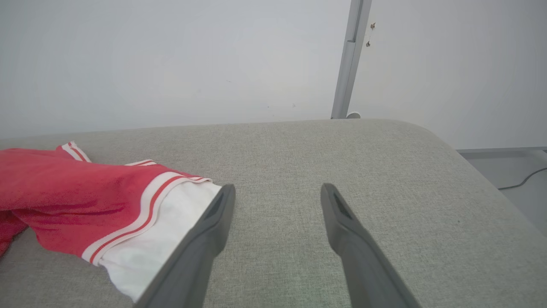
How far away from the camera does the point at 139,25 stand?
39.7 centimetres

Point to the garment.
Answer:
(107, 196)

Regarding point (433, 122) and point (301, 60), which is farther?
point (433, 122)

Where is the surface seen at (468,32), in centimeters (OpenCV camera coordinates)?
(49.7, -31.0, 52.4)

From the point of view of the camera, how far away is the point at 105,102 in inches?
18.58

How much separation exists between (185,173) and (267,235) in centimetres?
11.7

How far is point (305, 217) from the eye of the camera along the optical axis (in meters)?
0.22

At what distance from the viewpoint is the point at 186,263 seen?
0.223 ft

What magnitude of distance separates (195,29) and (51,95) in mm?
354

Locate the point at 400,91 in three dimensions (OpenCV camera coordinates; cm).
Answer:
(36.0, -17.7, 60.2)

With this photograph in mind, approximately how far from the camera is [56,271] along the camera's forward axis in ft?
0.57

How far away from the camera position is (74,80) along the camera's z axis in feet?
1.43

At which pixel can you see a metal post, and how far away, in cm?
(348,60), 53.3 cm

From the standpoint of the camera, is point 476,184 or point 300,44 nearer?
point 476,184

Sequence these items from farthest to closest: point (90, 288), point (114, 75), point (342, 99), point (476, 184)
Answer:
point (342, 99)
point (114, 75)
point (476, 184)
point (90, 288)

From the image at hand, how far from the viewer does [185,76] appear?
0.46 m

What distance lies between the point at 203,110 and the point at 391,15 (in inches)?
19.37

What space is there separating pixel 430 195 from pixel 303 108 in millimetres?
354

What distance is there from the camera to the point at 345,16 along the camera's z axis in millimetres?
433
